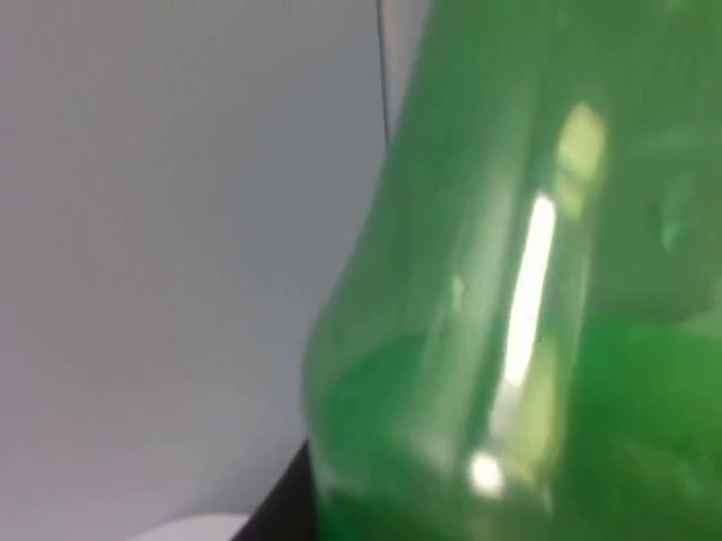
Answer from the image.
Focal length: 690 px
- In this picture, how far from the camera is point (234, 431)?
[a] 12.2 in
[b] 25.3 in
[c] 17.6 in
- a
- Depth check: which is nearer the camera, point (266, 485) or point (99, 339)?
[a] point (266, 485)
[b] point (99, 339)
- b
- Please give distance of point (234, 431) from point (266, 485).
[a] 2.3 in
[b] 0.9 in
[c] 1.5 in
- c
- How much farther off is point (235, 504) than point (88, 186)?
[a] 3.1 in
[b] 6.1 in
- a
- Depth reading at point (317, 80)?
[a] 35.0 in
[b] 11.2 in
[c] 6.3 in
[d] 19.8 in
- b
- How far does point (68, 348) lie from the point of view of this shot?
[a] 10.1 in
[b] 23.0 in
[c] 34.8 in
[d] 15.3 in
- a
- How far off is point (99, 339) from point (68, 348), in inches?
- 0.4 in.
